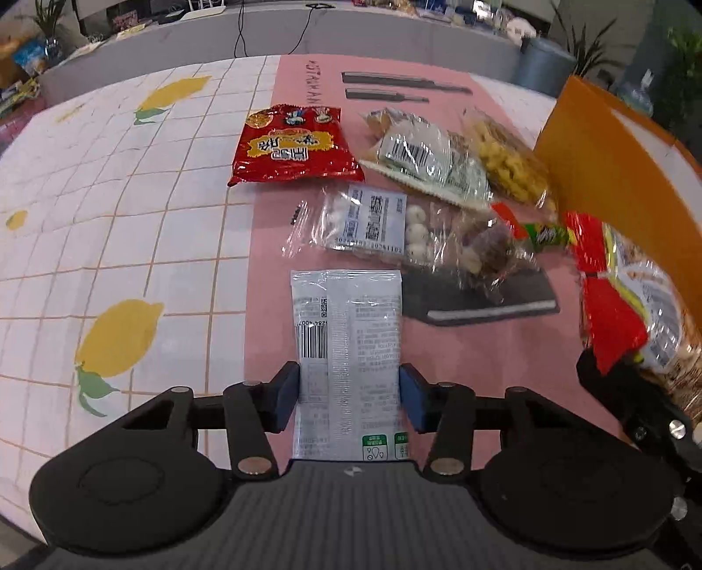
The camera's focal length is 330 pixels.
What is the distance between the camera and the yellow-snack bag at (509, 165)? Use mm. 211
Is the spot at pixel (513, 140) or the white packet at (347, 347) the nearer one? white packet at (347, 347)
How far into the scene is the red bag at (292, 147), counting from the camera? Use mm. 209
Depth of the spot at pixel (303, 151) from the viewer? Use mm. 209
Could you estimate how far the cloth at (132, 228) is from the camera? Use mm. 195
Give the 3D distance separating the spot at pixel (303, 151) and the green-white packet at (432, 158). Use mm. 88
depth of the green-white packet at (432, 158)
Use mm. 205
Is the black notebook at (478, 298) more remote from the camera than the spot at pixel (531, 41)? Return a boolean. false
